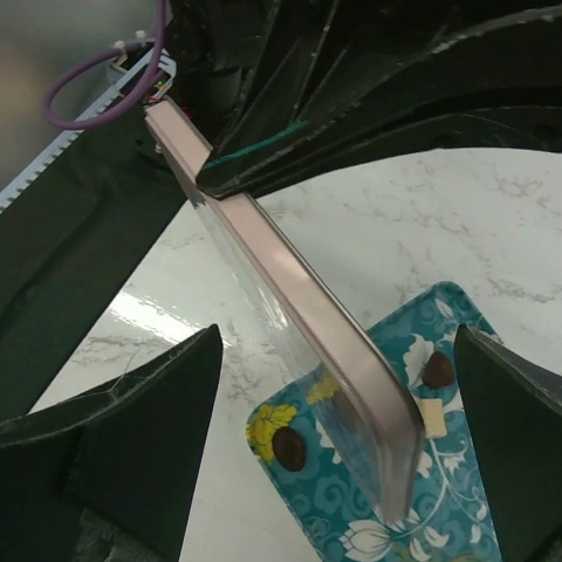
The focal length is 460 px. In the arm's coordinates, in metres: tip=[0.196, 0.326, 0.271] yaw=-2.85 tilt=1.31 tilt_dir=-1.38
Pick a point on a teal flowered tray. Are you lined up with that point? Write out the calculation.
Teal flowered tray: pixel (446, 527)
Where the gripper would land, going straight down: (231, 433)
Gap right in the image ~ 0.187 m
Gap up in the image ~ -0.073 m
Image right, in the arm's axes = (cos(yaw), sin(yaw)) = (cos(-2.85), sin(-2.85)) = (-0.958, -0.287)
Image up, in the arm's axes = (-sin(yaw), cos(yaw)) = (0.287, -0.958)
Move = gap right * image right + gap up * image up = 0.187 * (-0.958, -0.287) + (-0.073) * (0.287, -0.958) = (-0.200, 0.016) m
Target = tip + move = (0.196, 0.326) + (-0.200, 0.016) = (-0.004, 0.342) m
Length of the move = sqrt((-0.200)**2 + 0.016**2) = 0.201 m
Lined up (within 0.02 m)? 0.201 >= 0.02, so no
